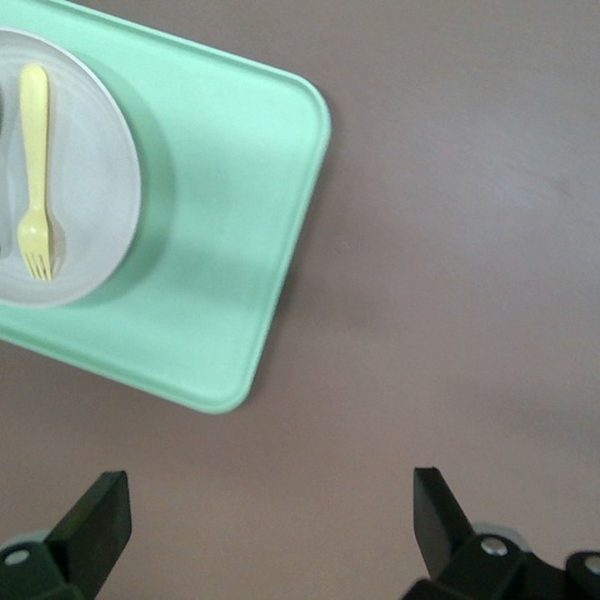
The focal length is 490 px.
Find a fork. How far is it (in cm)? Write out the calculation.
Position in the image: (33, 81)
Edge pixels: (31, 64), (35, 277)
Span in pixels = √((35 − 31)² + (277 − 64)²) = 213 px
Actual span ≈ 15.8 cm
Depth = focal length × actual span ÷ span in pixels = 490 × 15.8 ÷ 213 = 36.3 cm
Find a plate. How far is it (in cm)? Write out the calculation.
Position in the image: (94, 169)
Edge pixels: (21, 31), (21, 304)
Span in pixels = 304 − 31 = 273 px
Actual span ≈ 20.0 cm
Depth = focal length × actual span ÷ span in pixels = 490 × 20.0 ÷ 273 = 35.9 cm
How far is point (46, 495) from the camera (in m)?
0.46
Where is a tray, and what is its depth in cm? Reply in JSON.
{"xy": [230, 130], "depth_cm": 34.3}
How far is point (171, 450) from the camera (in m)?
0.42
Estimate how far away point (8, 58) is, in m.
0.34
